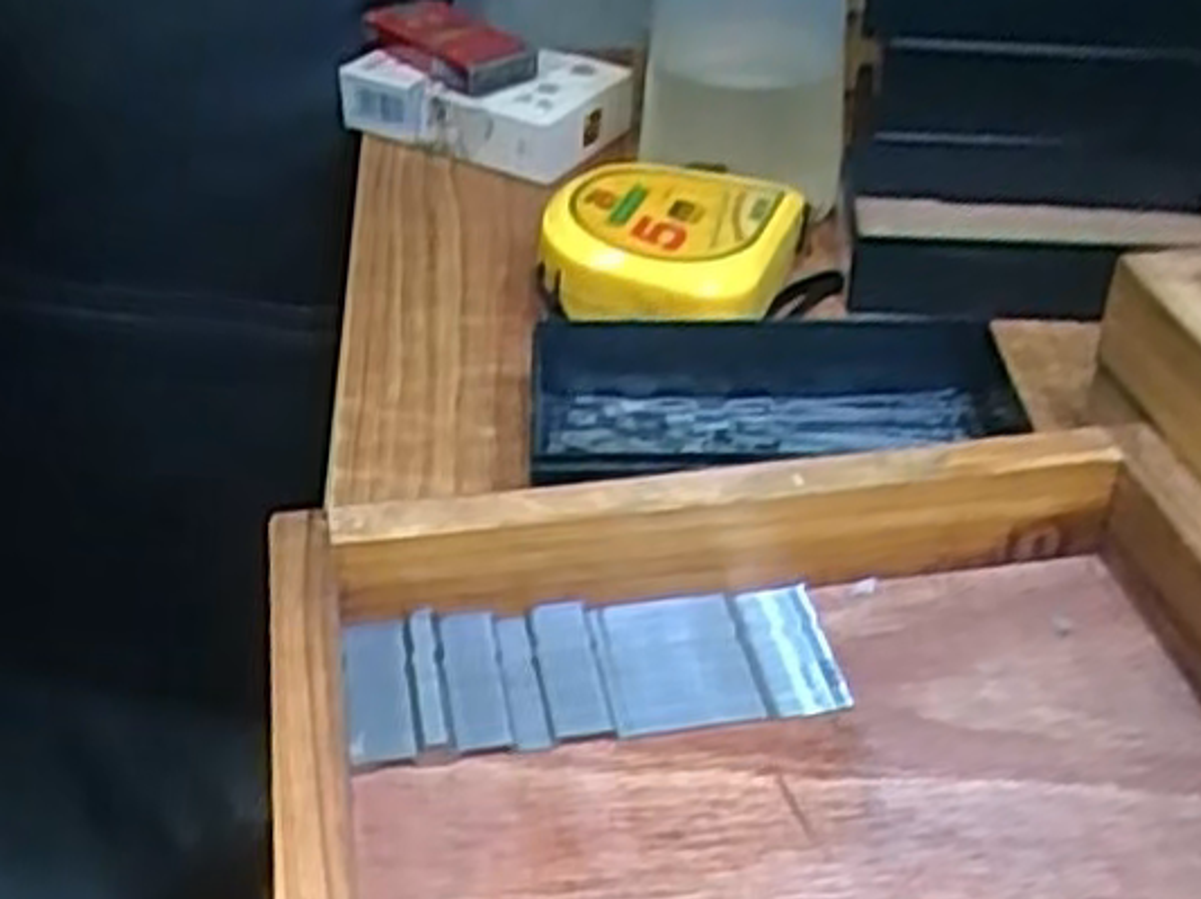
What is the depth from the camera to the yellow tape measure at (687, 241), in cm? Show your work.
Opposite edges: (538, 241), (802, 241)
True span parallel to the image plane ~ 7.5 cm
Span in the image = 802 - 538 = 264 px
Focal length ~ 1510 px
Depth = focal length * true span / span in the image = 1510 * 7.5 / 264 = 42.9 cm
